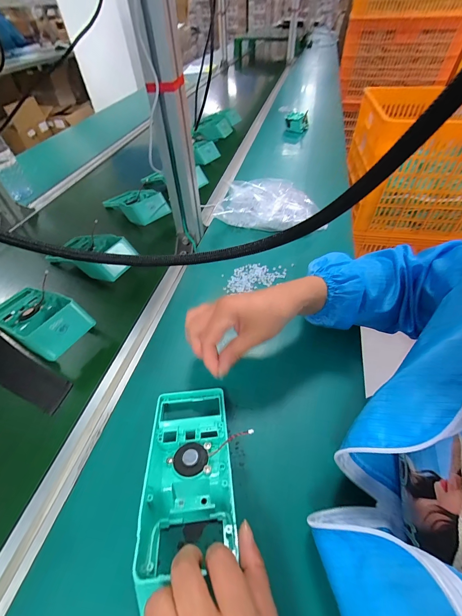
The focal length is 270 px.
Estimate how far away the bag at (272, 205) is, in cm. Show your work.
Endpoints: (223, 198), (317, 212)
Real size: about 20.1 cm
Size in the image = sqrt((317 - 223)^2 + (212 - 198)^2) = 95 px
Depth = focal length * real size / size in the image = 270 * 20.1 / 95 = 57.1 cm
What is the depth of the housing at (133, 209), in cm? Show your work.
Endpoints: (102, 203), (170, 213)
Real size: about 15.6 cm
Size in the image = sqrt((170 - 102)^2 + (213 - 203)^2) = 69 px
Depth = focal length * real size / size in the image = 270 * 15.6 / 69 = 61.0 cm
